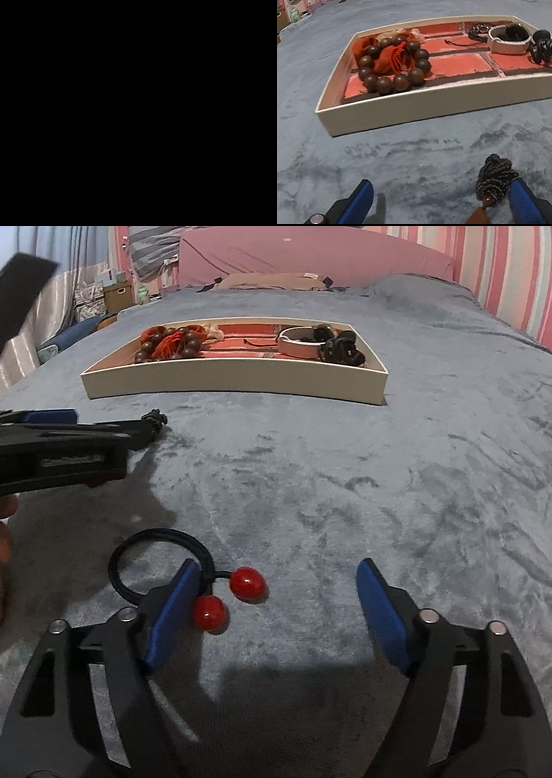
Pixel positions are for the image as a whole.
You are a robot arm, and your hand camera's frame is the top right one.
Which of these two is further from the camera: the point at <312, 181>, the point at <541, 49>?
The point at <541, 49>.
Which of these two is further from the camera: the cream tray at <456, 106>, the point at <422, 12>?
The point at <422, 12>.
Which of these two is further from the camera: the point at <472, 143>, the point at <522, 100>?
The point at <522, 100>.
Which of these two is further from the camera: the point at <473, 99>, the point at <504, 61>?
The point at <504, 61>.
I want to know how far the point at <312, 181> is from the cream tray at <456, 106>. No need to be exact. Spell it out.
One hundred fifty-two millimetres.
